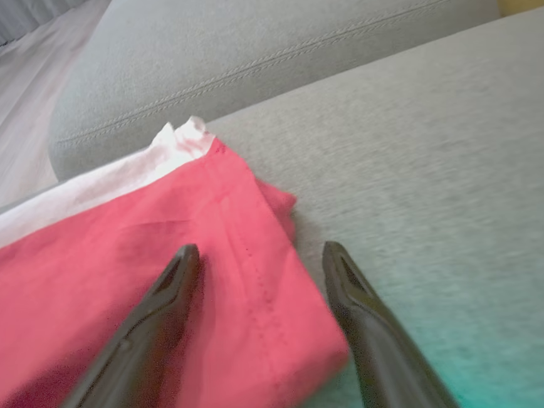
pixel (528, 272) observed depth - 0.09 m
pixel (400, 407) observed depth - 0.06 m
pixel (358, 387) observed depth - 0.08 m
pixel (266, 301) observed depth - 0.08 m
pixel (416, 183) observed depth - 0.12 m
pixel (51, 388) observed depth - 0.08 m
